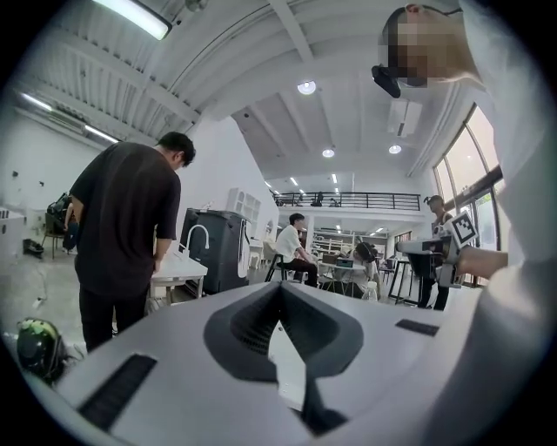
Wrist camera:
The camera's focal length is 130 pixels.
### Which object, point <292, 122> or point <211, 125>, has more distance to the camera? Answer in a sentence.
Point <292, 122> is more distant.

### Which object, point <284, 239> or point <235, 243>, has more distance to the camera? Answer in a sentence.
Point <284, 239> is more distant.

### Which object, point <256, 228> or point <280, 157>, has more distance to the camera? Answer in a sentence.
Point <280, 157> is more distant.

